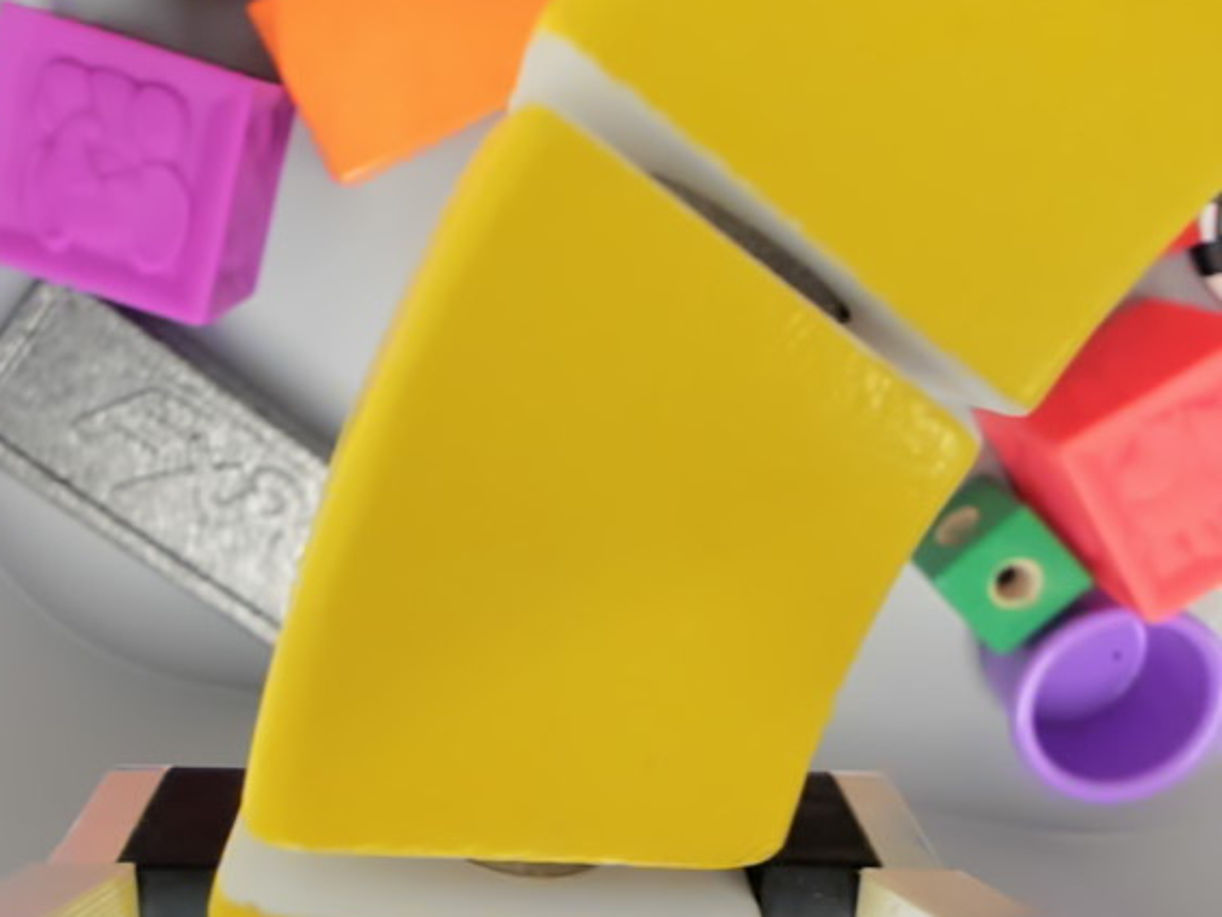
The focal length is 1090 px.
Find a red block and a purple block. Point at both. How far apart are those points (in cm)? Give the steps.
Red block: pixel (1114, 459), depth ≈ 26.2 cm
Purple block: pixel (124, 167), depth ≈ 23.7 cm
Offset in the image plane ≈ 23.4 cm
Depth offset = 26.2 - 23.7 = 2.5 cm
Distance = √(offset in the image plane² + depth offset²) = √(23.4² + 2.5²) = 23.5 cm
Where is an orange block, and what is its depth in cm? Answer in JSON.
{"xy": [388, 70], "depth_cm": 26.0}
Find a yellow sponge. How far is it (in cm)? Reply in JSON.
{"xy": [632, 496], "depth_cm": 7.3}
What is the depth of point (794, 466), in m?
0.073
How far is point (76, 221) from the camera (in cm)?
24.0
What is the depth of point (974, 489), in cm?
31.3
